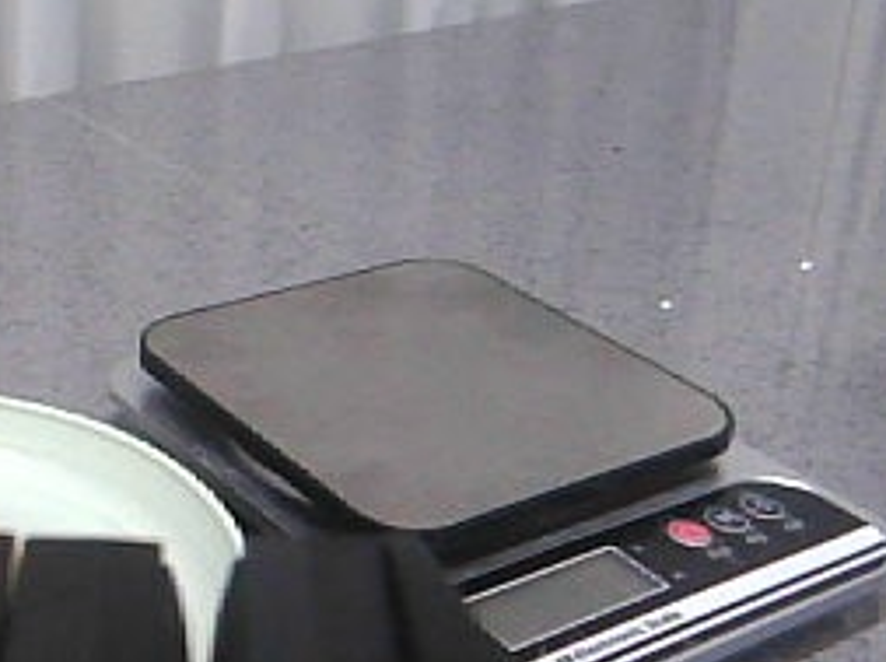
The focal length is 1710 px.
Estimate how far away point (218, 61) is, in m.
0.953
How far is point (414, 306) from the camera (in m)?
0.564
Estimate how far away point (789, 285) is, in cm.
68.4
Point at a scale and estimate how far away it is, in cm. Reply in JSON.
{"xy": [614, 541], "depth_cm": 46.2}
